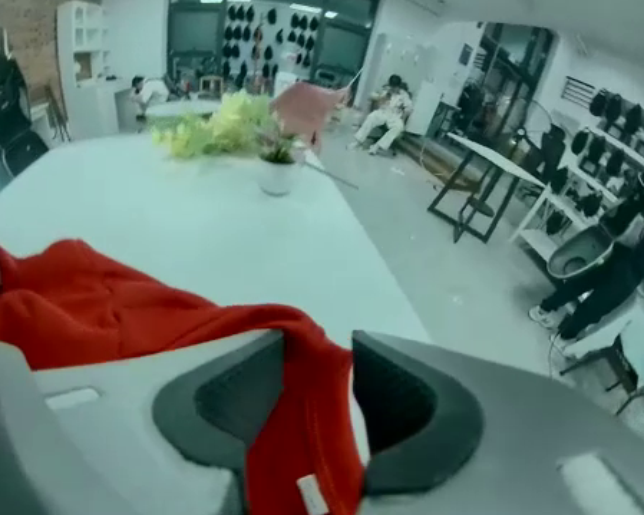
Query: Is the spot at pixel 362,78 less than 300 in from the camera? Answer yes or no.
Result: Yes
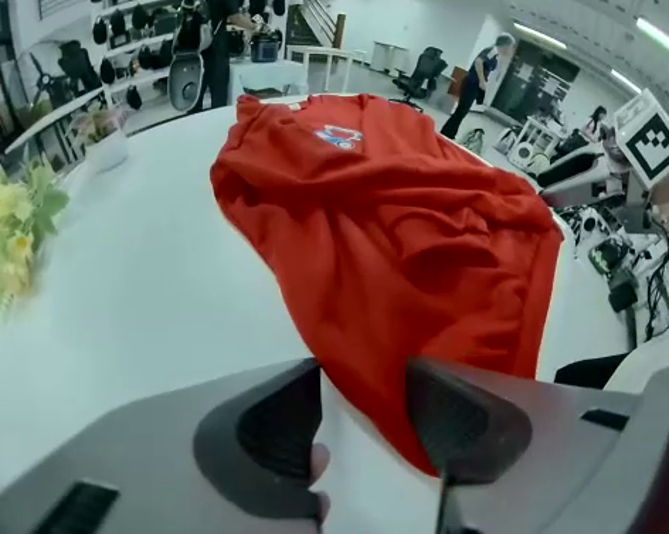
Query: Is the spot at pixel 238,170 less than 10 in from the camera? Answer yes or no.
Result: Yes
